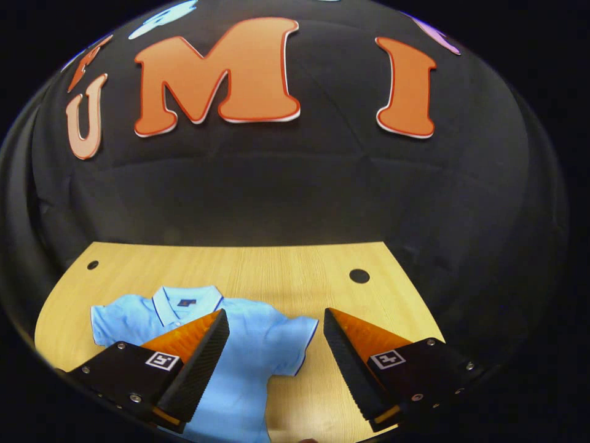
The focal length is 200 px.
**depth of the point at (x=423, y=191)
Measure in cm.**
Roughly 43 centimetres.

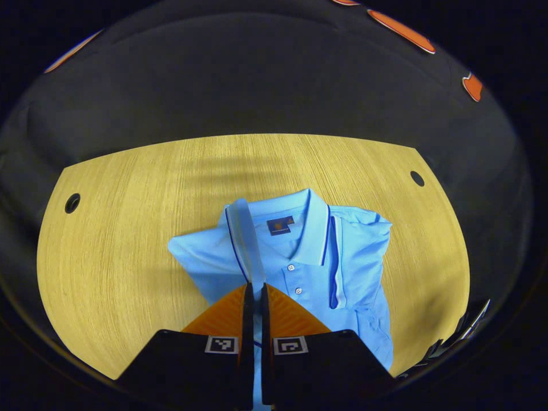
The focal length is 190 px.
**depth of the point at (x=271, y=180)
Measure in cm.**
Roughly 31 centimetres.

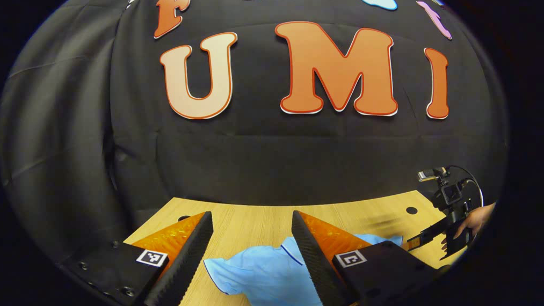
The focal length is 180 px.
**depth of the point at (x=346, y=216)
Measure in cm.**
Roughly 54 centimetres.

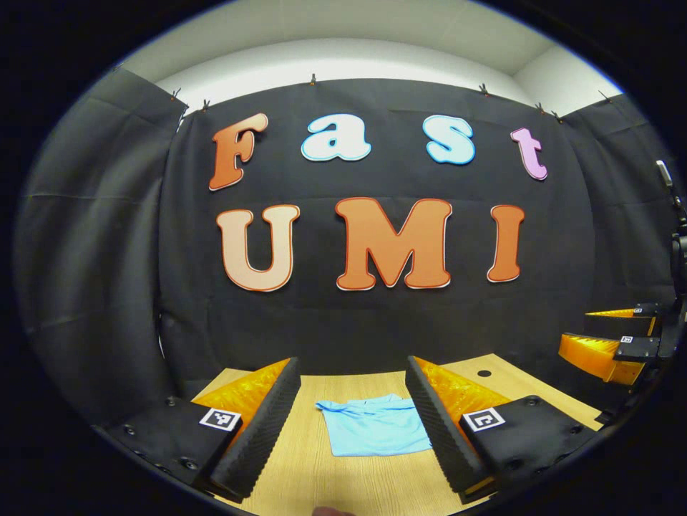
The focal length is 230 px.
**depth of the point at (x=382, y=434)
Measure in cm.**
Roughly 41 centimetres.

